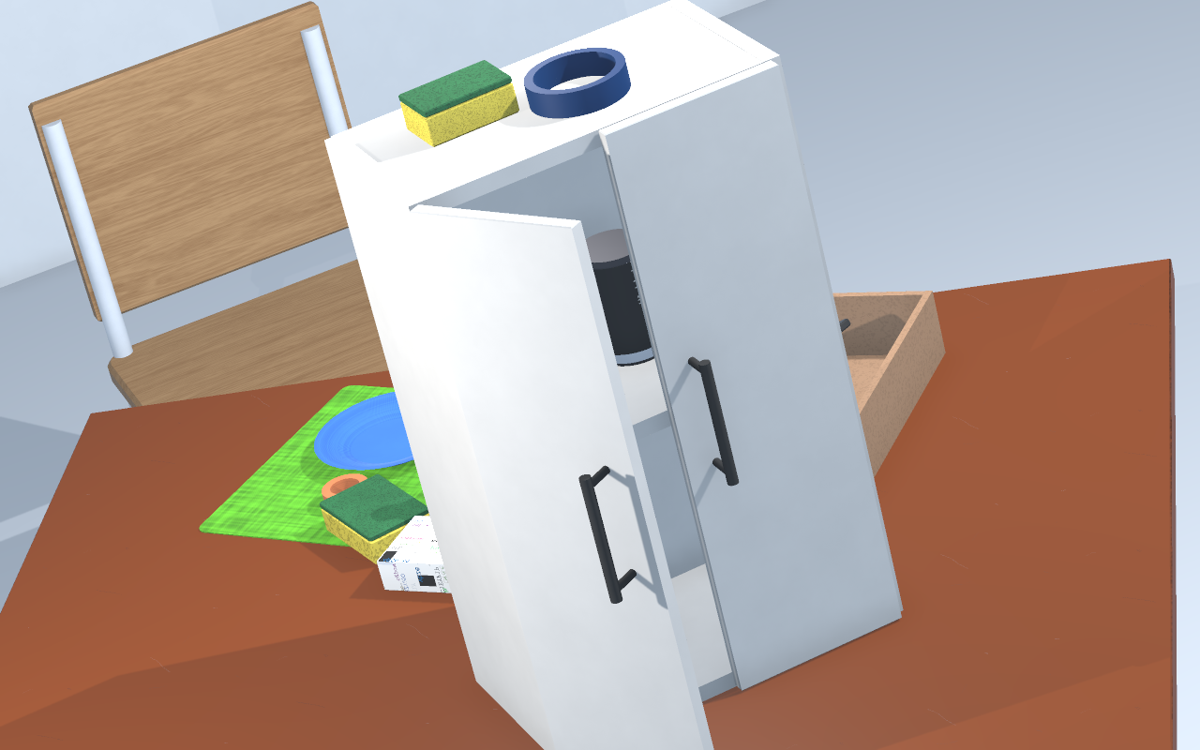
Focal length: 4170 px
- What is the distance between the camera and the sponge @ <370, 515>?
- around 4.29m
- What is the distance between the camera and pixel <382, 383>?
- around 4.63m
- What is the distance between the camera and pixel <309, 465>?
- around 4.49m
- What is the distance between the camera and pixel <732, 552>?
- around 3.84m
- What is the distance between the camera and pixel <254, 136>?
- around 5.75m
- What is the distance between the camera and pixel <157, 288>?
- around 5.77m
- Where along the depth axis is pixel <856, 109>, counting from the camera?
- around 7.07m
- Tell me how far into the scene pixel <500, 574> sits, measured from the camera.
- around 3.79m
